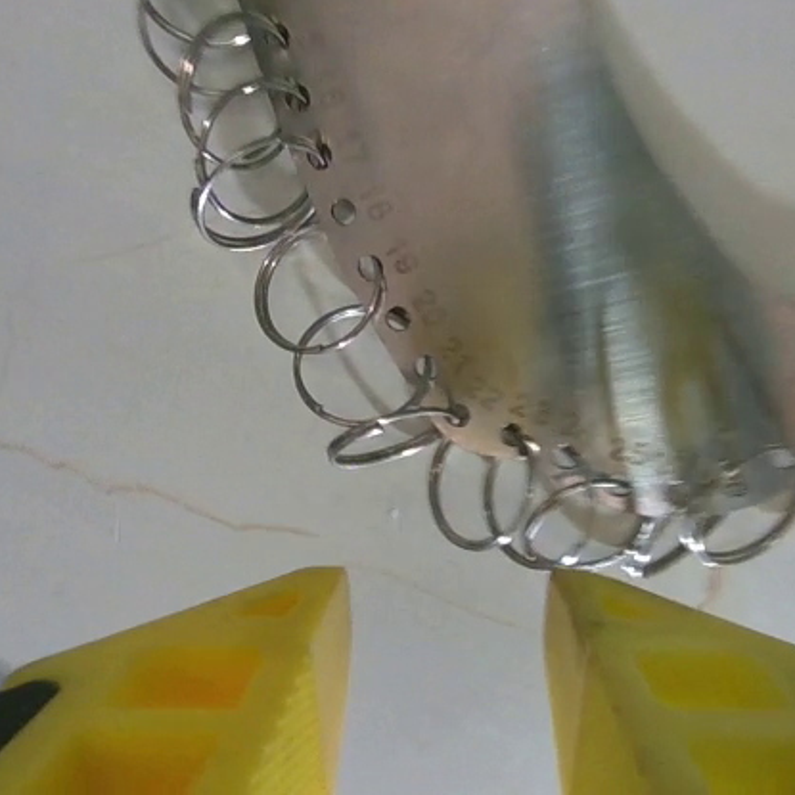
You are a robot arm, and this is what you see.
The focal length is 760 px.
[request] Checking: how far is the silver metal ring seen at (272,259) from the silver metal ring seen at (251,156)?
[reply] Approximately 2 centimetres
